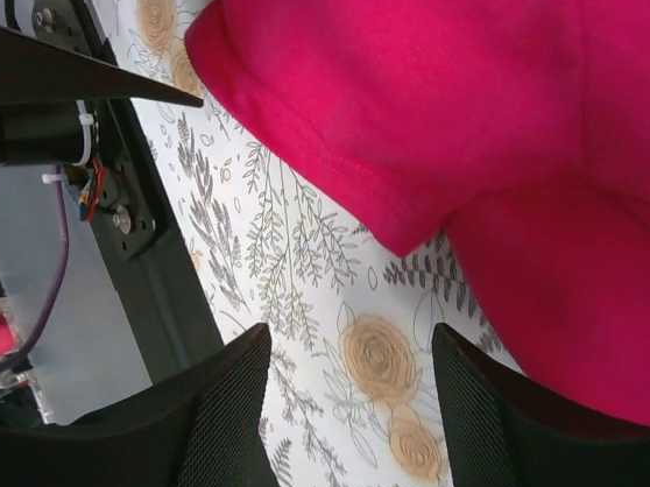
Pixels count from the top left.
Give me the fingertip distance to the pink cloth @ (544, 124).
a. 83 mm b. 163 mm
Answer: a. 83 mm
